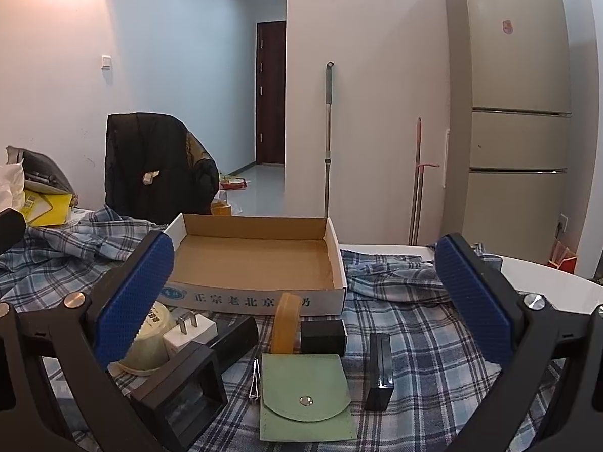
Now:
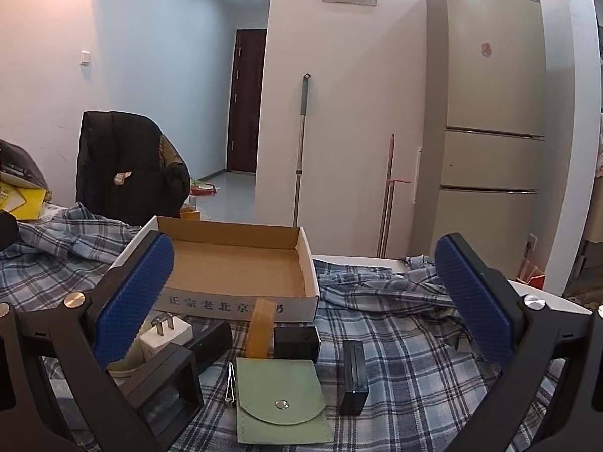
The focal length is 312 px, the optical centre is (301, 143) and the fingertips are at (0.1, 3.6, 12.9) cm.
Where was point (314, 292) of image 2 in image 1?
[341, 284]
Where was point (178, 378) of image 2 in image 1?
[200, 376]
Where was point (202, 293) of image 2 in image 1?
[227, 289]
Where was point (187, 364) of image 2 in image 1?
[208, 362]
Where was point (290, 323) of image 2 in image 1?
[318, 316]
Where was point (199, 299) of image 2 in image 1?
[224, 295]
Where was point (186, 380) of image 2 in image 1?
[209, 378]
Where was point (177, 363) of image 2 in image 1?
[198, 361]
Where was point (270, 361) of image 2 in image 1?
[296, 356]
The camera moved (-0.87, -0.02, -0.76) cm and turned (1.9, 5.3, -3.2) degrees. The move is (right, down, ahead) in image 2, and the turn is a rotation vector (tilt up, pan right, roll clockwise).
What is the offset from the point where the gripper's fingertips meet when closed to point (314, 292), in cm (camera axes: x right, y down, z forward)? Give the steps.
Match in image 1: (341, 284)
Lens distortion: too large to triangulate
Estimated depth ≈ 31.6 cm
Right of the camera ≈ 1.4 cm
Down from the camera ≈ 16.4 cm
Offset = (right, down, depth) - fingertips = (1.4, 16.4, 31.6) - (0.1, 3.6, 12.9) = (1.3, 12.8, 18.7) cm
If I closed now, would that point be between the fingertips? no
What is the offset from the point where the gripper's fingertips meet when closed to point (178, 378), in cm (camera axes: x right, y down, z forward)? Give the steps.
Match in image 1: (200, 376)
Lens distortion: too large to triangulate
Estimated depth ≈ 16.0 cm
Right of the camera ≈ -8.7 cm
Down from the camera ≈ 16.6 cm
Offset = (right, down, depth) - fingertips = (-8.7, 16.6, 16.0) - (0.1, 3.6, 12.9) = (-8.8, 13.0, 3.1) cm
If I closed now, would that point be between the fingertips? no
